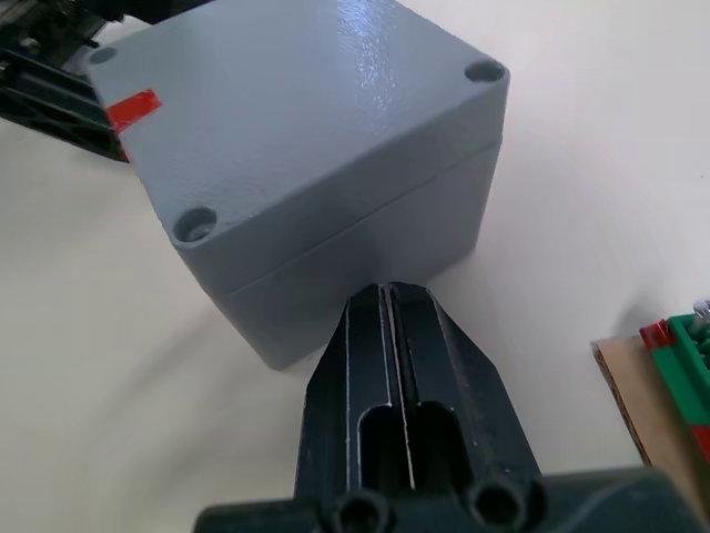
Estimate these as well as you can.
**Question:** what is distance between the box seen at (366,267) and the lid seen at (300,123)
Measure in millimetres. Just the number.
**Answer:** 32

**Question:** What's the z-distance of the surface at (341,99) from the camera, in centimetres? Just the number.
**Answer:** 7.8

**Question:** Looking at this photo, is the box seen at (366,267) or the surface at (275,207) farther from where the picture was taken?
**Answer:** box seen at (366,267)

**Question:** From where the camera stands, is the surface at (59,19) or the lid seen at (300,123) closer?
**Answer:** lid seen at (300,123)

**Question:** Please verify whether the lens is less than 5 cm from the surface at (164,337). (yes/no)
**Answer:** no

